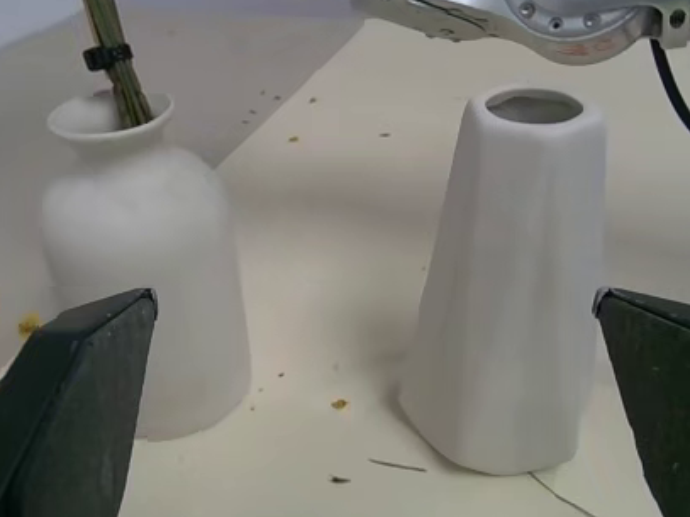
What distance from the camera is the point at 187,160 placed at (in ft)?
0.84

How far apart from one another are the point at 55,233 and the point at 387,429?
16.0cm

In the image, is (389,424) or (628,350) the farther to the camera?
(389,424)

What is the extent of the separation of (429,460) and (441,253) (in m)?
0.10

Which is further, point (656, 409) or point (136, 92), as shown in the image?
point (136, 92)

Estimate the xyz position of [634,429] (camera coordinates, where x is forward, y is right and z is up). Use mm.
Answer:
(95, 41, -24)

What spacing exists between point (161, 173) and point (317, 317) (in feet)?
0.44

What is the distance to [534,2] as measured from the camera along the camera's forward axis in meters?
0.26

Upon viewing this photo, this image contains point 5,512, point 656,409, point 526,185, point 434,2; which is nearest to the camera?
point 5,512

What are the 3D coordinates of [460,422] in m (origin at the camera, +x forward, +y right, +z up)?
(0.255, 0.043, -0.063)

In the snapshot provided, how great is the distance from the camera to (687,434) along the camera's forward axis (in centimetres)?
8.1

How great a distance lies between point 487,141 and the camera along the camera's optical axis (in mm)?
209

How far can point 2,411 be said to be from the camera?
0.07 metres

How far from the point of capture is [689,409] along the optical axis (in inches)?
3.20

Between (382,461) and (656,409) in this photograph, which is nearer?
(656,409)

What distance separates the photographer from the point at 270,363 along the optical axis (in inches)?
12.87

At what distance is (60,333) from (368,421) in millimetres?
231

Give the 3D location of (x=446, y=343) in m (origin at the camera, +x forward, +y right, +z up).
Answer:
(0.246, 0.037, -0.031)

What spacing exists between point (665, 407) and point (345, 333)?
0.26m

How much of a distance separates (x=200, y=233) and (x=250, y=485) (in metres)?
0.11

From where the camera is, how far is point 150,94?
0.25 metres

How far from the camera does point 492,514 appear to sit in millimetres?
258

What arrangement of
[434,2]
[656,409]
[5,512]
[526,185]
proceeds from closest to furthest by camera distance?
[5,512]
[656,409]
[526,185]
[434,2]
